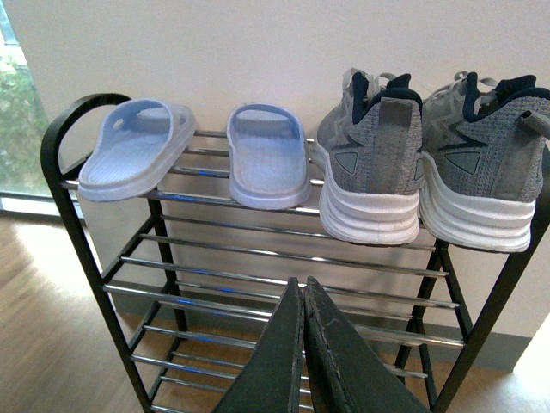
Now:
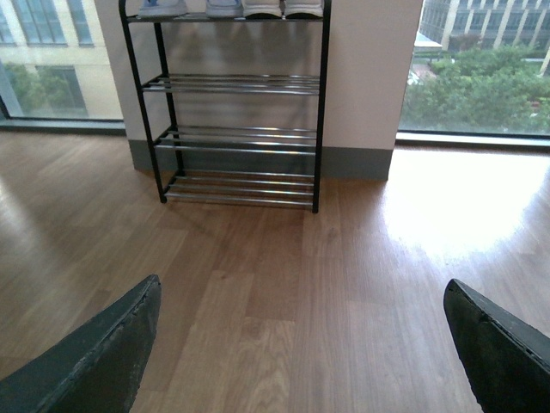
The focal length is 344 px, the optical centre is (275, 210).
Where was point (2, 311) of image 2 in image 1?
out of view
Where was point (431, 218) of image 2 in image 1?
hidden
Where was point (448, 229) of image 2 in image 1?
hidden
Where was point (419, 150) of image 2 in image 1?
hidden
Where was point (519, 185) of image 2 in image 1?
hidden
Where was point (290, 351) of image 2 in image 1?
hidden
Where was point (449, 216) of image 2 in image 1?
hidden
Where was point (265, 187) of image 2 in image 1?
hidden
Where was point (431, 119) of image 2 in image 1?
hidden
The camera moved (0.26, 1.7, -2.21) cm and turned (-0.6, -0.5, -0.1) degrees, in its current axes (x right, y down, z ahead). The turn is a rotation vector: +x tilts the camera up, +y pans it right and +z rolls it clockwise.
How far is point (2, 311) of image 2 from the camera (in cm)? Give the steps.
Same point in image 1: out of view, so can't triangulate
Estimated depth: about 74.8 cm
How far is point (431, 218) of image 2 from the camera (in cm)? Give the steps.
Same point in image 1: hidden, so can't triangulate
Estimated depth: about 103.3 cm
